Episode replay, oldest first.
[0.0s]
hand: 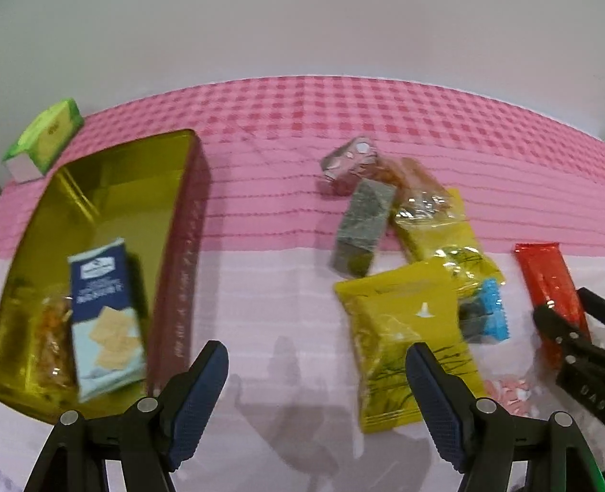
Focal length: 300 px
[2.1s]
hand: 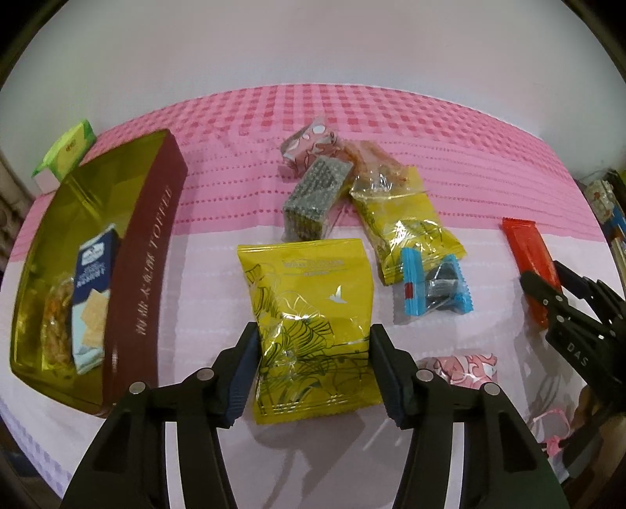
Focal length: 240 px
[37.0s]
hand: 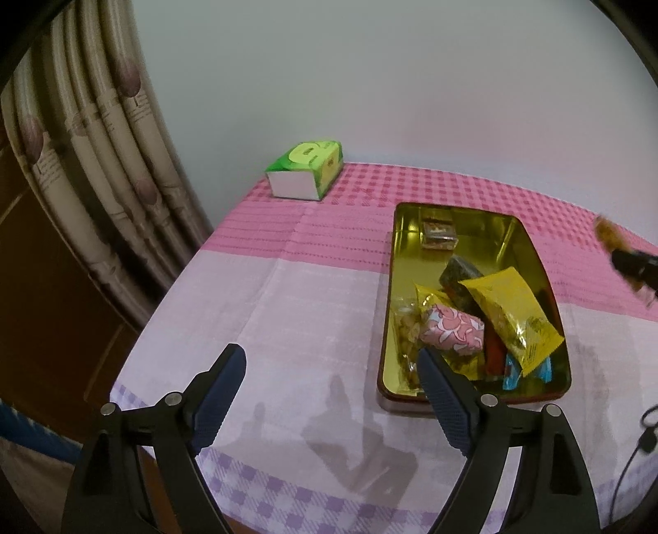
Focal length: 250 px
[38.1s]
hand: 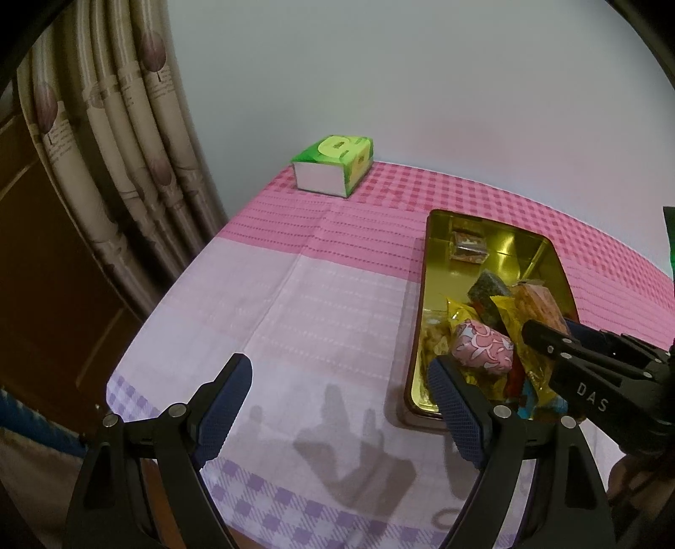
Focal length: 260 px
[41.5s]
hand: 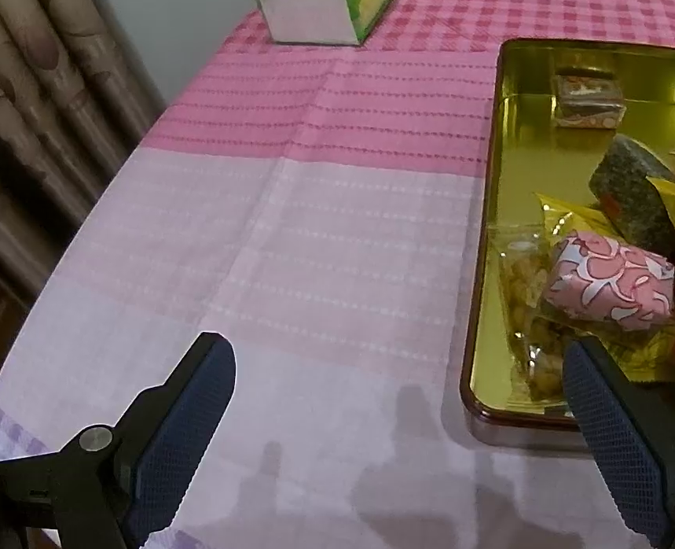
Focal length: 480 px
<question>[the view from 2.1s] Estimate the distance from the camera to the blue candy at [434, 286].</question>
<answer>0.128m.</answer>
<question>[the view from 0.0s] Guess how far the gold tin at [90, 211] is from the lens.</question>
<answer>0.245m.</answer>
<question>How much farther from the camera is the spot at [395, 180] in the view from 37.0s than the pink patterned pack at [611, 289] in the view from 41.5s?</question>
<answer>0.280m.</answer>
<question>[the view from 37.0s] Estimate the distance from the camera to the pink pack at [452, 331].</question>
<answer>0.163m.</answer>
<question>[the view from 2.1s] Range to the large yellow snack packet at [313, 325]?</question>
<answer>0.105m.</answer>
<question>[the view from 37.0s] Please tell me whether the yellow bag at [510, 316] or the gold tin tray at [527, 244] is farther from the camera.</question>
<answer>The gold tin tray.</answer>
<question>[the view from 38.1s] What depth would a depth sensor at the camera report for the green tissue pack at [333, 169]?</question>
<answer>0.365m.</answer>
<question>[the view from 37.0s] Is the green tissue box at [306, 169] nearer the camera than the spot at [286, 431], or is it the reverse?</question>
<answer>The spot at [286, 431].</answer>
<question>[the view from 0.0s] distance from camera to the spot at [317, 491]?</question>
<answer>0.121m.</answer>
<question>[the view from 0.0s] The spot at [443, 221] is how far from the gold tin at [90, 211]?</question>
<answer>0.320m.</answer>
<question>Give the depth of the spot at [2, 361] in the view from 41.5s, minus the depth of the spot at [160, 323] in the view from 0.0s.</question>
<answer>0.659m.</answer>
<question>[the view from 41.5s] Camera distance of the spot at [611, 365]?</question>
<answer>0.090m.</answer>
